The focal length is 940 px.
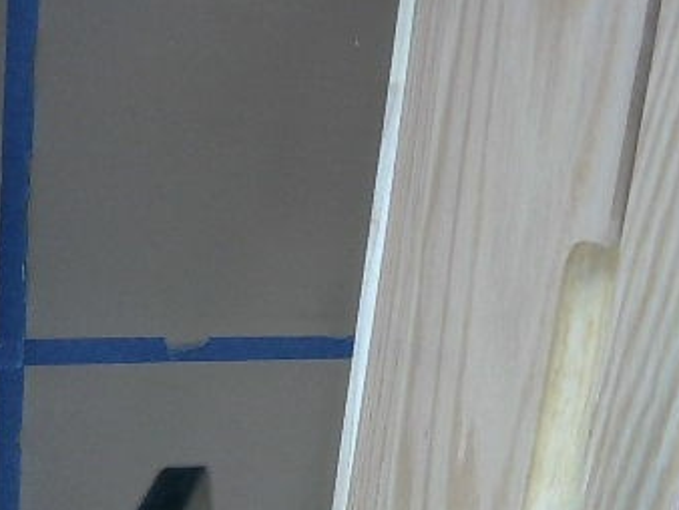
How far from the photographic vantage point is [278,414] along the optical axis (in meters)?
0.374

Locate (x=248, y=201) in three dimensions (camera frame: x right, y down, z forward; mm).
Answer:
(-34, -20, 355)

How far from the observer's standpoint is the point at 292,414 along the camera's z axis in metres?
0.376

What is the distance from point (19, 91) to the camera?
32.4 centimetres

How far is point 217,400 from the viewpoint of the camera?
36.5 cm

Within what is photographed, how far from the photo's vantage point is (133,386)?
0.353m

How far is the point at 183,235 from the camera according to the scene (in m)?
0.349

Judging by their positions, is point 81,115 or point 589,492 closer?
point 589,492

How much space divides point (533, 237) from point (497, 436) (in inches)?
2.36

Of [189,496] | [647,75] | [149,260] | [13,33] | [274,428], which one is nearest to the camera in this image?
[189,496]

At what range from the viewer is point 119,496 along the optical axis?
0.359m

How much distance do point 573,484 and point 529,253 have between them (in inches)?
2.54

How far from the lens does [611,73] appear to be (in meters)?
0.231

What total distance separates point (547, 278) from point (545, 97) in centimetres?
5.1

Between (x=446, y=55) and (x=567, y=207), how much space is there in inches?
3.73

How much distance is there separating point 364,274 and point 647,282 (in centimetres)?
17.2

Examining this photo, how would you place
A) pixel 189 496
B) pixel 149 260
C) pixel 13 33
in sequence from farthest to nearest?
pixel 149 260 > pixel 13 33 > pixel 189 496

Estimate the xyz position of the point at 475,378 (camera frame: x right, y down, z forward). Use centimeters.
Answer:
(4.2, 3.8, 28.5)

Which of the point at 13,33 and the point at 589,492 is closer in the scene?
the point at 589,492

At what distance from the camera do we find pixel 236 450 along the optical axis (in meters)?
0.371

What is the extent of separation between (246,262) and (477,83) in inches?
4.54

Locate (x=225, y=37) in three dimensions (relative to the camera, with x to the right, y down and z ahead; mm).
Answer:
(-40, -78, 342)

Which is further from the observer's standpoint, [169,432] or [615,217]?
[169,432]
